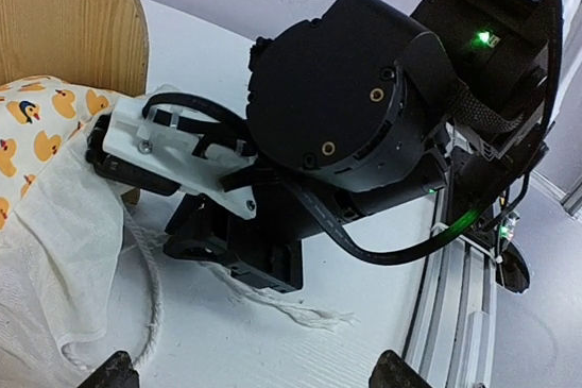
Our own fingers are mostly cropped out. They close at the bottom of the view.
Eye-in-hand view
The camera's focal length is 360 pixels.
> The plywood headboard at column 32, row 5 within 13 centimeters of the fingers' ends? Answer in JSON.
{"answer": false}
